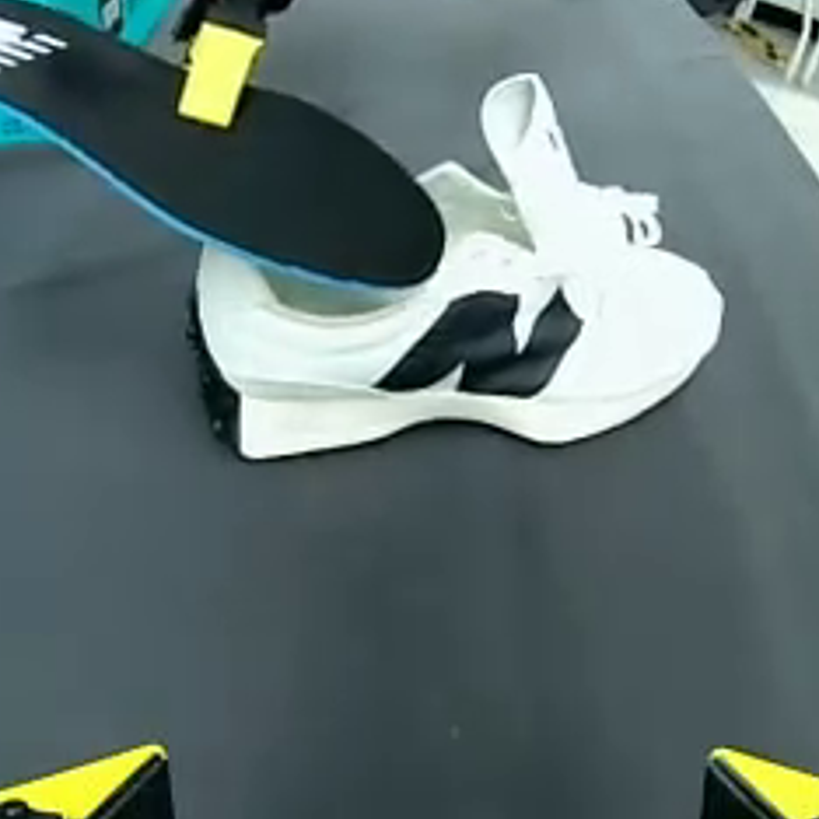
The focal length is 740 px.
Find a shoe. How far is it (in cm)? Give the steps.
Pixel: (554, 327)
Endpoints: (449, 165), (461, 417)
Span in the image = sqrt((461 - 449)^2 + (417 - 165)^2) = 252 px
Actual span: about 12.4 cm
Distance = focal length * actual span / span in the image = 740 * 12.4 / 252 = 36.4 cm
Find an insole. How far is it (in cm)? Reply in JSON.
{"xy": [288, 187], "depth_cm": 27.4}
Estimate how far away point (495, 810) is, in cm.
28.8
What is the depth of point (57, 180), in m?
0.461
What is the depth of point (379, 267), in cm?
28.8
